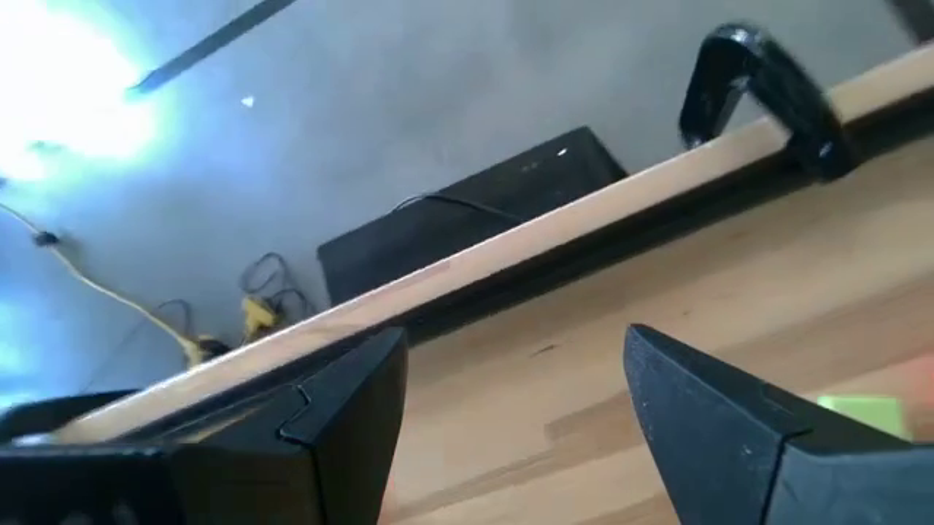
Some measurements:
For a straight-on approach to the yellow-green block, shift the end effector 0.18 meters to the right and 0.09 meters down.
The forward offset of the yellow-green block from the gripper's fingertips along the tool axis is 0.08 meters.
